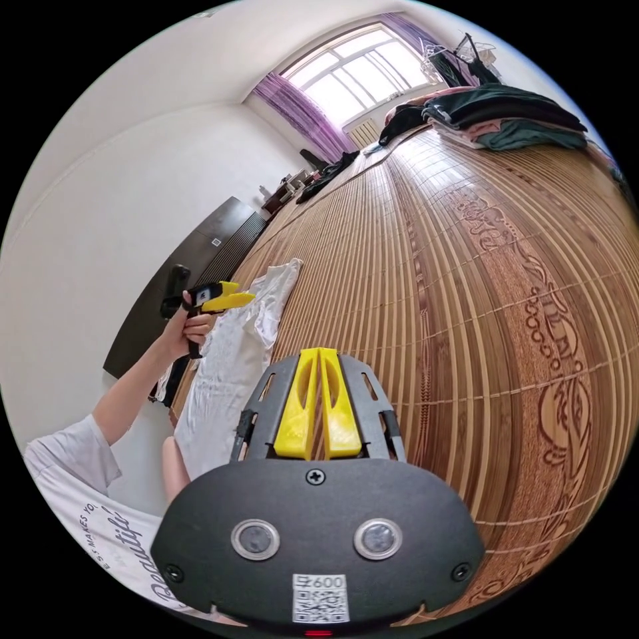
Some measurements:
Q: How far is the point at <399, 180> from me, looking through this camera? No need to be exact. Write numbers in words.
A: three hundred twenty-eight millimetres
Q: How far is the point at <375, 284> from me, looking through this camera? No need to be exact. Write numbers in words.
A: two hundred forty-two millimetres
Q: How far is the point at <195, 229> from me, looking through this camera? No need to be exact. Write numbers in words.
A: one thousand four hundred twenty-seven millimetres
Q: How far is the point at <457, 331> from me, looking through this camera? No need to be exact. Write numbers in words.
A: one hundred twenty-one millimetres
Q: How far is the point at <245, 182> from me, looking through this camera? No need to be exact. Write numbers in words.
A: one thousand eight hundred thirty-two millimetres
Q: How far is the point at <353, 210> from me, looking through this camera? No need to be exact. Write numbers in words.
A: four hundred thirty-one millimetres
Q: From the camera's point of view, is the point at <384, 198> more than 800 millimetres away? Yes or no?
A: no
